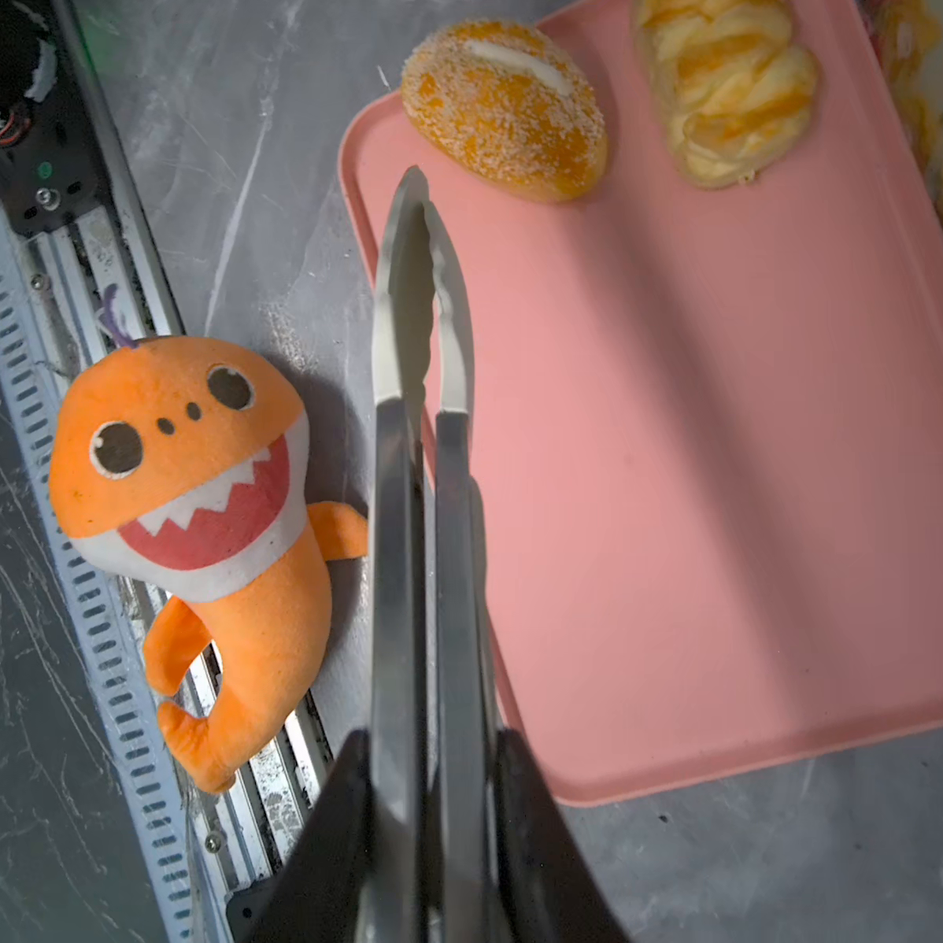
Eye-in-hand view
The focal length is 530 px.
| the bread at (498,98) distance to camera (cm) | 24.6 |
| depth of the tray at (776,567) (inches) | 10.8 |
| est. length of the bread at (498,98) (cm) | 10.7 |
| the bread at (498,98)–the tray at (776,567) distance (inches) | 10.1 |
